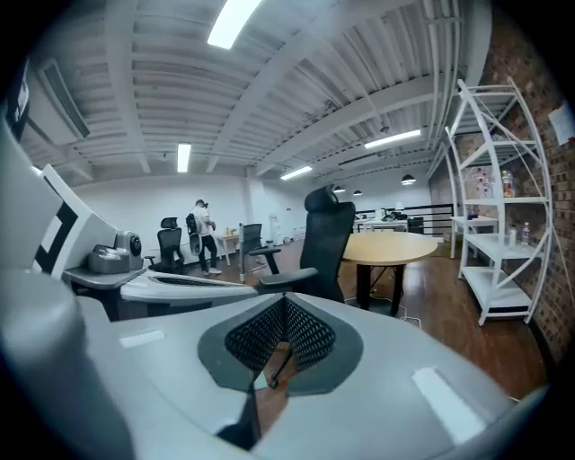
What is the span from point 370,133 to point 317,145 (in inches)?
57.31

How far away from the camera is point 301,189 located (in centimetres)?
601.5

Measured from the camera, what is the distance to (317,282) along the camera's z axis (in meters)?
0.719

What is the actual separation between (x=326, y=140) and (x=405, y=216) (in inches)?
105.04

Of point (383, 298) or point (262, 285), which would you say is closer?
point (262, 285)

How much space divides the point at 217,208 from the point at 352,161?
4508 millimetres

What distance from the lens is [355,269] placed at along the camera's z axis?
2.133 metres

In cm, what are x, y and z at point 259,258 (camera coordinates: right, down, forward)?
(-74.1, 83.9, 357.0)

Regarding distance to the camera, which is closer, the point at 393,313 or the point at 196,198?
the point at 393,313

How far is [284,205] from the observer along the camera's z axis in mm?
5529

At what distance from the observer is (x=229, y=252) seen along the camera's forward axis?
161.77 inches

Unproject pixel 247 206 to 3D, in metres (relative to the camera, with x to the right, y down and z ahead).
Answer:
(-1.321, -0.707, 4.459)

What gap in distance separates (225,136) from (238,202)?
2.297m

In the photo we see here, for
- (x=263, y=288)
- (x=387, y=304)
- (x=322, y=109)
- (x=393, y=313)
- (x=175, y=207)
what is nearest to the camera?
(x=263, y=288)

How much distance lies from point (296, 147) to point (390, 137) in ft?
6.584

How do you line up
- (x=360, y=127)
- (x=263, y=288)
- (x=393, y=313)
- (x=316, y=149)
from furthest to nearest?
(x=316, y=149) → (x=360, y=127) → (x=393, y=313) → (x=263, y=288)

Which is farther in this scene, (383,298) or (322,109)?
(322,109)

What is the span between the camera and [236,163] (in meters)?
3.988

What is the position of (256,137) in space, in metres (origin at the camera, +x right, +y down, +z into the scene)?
(-0.697, -2.080, 2.770)

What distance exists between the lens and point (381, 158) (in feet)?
11.642

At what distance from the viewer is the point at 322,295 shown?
0.681 m

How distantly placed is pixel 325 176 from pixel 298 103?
3783 mm

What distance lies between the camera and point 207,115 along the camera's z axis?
1.743 meters
